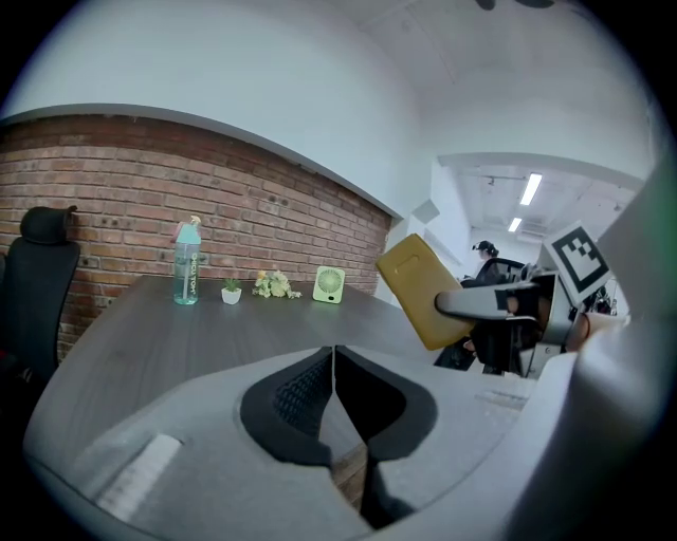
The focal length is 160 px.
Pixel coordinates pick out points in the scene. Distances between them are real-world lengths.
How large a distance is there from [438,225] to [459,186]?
1.900 metres

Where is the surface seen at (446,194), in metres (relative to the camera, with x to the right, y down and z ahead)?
(1.922, -1.288, 2.319)

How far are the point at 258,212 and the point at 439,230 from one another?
2528 mm

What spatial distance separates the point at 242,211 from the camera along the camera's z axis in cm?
69.3

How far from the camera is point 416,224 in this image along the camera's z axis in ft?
4.791

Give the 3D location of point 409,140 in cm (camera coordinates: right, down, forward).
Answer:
(71.3, -125.8, 122.7)

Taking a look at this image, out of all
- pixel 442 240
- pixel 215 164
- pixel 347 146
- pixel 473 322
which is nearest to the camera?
pixel 473 322

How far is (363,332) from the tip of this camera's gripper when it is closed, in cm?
45.0

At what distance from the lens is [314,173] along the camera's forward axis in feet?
2.913

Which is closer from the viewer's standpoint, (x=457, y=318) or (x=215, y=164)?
(x=457, y=318)

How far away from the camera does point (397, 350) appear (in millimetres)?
437

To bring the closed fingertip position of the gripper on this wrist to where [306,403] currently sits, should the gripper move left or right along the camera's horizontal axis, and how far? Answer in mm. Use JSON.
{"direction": "left", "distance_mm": 25}

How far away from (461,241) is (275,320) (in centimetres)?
491.8

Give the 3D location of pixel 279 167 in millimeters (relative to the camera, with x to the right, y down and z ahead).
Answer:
(-306, -545, 749)

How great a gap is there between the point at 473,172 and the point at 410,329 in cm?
376.5

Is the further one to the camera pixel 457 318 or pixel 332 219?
pixel 332 219

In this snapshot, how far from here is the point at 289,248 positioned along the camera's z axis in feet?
2.963

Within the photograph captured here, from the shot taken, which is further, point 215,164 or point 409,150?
point 409,150

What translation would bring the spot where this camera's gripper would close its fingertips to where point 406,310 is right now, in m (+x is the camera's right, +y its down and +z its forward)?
(0.085, 0.002, 0.089)

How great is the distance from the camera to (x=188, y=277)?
38.3cm

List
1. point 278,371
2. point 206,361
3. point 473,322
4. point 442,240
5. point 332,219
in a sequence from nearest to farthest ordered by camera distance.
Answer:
point 278,371, point 473,322, point 206,361, point 332,219, point 442,240

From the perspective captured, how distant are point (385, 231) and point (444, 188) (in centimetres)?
183.0

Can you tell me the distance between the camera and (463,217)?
3.500m

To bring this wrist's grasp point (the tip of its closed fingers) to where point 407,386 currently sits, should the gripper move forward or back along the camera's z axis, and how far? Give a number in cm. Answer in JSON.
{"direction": "back", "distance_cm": 5.3}

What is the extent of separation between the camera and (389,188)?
116.1cm

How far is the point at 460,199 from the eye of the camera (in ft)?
10.023

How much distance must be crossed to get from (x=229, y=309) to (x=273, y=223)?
51.5 centimetres
